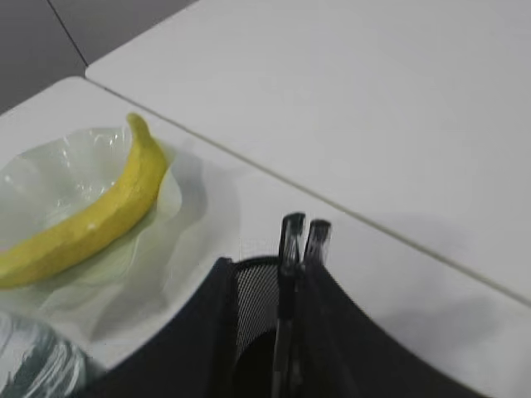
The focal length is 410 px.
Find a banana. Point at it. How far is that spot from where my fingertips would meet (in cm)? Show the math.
Where the fingertips would meet: pixel (263, 268), depth ≈ 12.1 cm
Banana: pixel (56, 249), depth ≈ 35.5 cm
Ahead = object depth - fingertip depth = 35.5 - 12.1 = 23.4 cm
Right of the fingertips ≈ -18.1 cm
Down from the fingertips ≈ 3.2 cm
Total distance = √(ahead² + right² + down²) = √(23.4² + (-18.1)² + 3.2²) = 29.8 cm
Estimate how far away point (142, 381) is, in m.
0.063
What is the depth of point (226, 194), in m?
0.417
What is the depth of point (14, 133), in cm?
58.0
